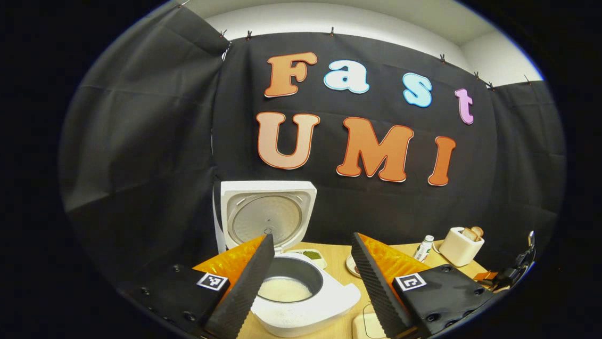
Work out whether the spot at pixel x=374, y=277 or the spot at pixel x=344, y=191 is the more distant one. spot at pixel x=344, y=191
If I'm looking through this camera, how far away is the spot at pixel x=306, y=287 (m)? Digits only. 0.417
i need the depth for the spot at pixel x=272, y=101
(Unit: m) Digits only. 0.807
How far off is the spot at pixel x=357, y=182 from whoever took this picture (m)? Digits only. 0.805
how far away is the spot at pixel x=344, y=191 from the spot at pixel x=272, y=101
(Unit: m) Digits only. 0.637
What's the z-distance of the spot at pixel x=305, y=76 from the camera (m)? Digits only. 0.766
i need the depth for the spot at pixel x=264, y=218
(Unit: m) Digits only. 0.399
